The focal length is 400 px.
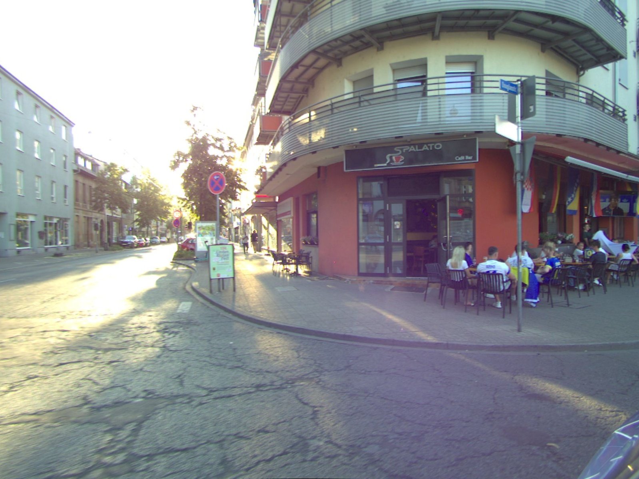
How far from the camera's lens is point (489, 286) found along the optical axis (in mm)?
7699

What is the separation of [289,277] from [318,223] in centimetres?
240

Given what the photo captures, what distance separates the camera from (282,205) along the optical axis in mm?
21562

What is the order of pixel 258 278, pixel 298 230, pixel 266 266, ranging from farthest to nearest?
1. pixel 298 230
2. pixel 266 266
3. pixel 258 278

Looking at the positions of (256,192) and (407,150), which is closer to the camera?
(407,150)

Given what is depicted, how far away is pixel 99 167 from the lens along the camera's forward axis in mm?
54768

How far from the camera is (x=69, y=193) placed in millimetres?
41353

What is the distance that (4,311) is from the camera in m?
7.82

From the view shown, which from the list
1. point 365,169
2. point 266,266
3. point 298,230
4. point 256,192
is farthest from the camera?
point 256,192

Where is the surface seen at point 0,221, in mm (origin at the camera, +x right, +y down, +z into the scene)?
(-23559, -1254, 28646)

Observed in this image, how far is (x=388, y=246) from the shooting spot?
11950mm

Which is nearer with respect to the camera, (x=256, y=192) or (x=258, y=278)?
(x=258, y=278)

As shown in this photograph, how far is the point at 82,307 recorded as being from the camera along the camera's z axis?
331 inches

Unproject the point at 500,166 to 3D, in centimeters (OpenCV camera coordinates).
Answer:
(507, -197, 1124)

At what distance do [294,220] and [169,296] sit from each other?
31.9 ft

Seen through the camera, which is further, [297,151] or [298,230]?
[298,230]

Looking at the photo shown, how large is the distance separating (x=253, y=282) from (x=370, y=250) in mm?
3850

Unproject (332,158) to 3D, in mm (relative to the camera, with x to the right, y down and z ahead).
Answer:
(390, -2480, 12566)

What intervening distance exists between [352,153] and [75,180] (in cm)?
4421

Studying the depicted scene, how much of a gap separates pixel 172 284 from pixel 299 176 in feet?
22.1

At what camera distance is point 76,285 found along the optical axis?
39.9 feet

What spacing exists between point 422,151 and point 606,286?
646cm

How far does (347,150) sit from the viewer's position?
1095 centimetres
